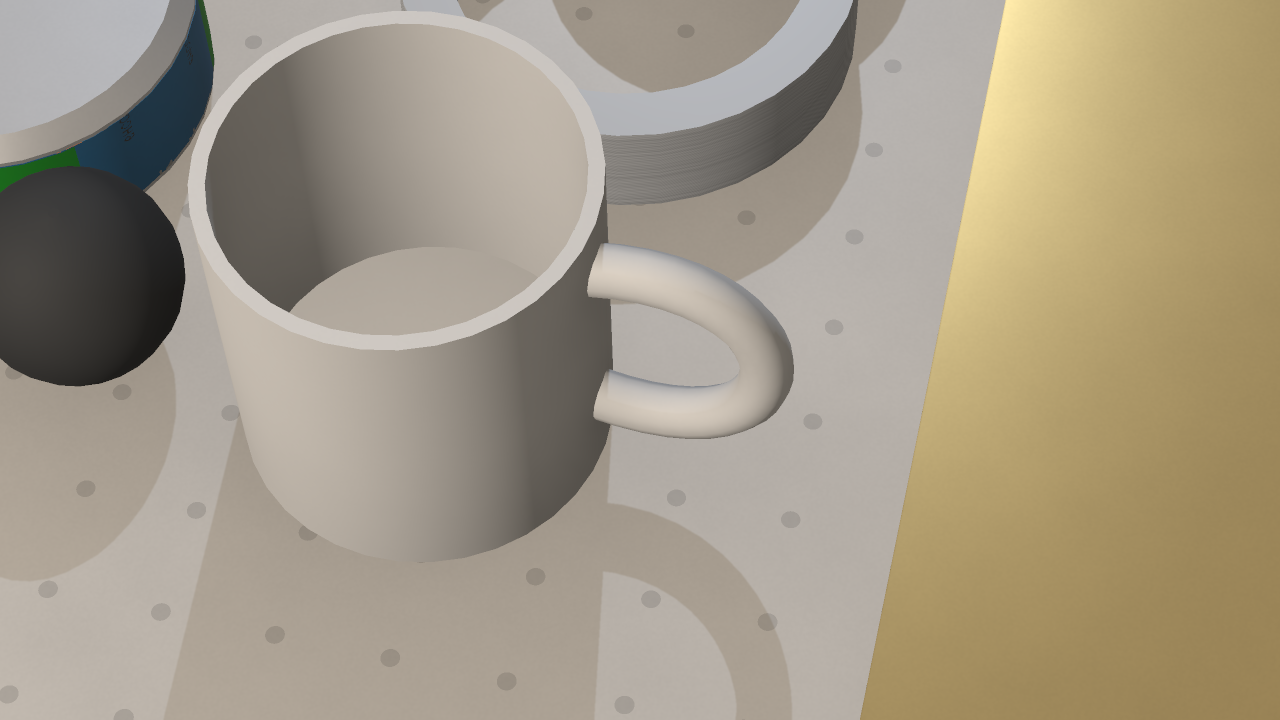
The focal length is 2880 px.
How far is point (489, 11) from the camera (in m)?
0.62
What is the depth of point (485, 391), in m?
0.50
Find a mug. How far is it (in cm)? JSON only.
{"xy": [427, 234], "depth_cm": 58.1}
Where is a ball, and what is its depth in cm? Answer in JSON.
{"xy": [84, 276], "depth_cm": 54.0}
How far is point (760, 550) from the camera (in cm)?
55.1
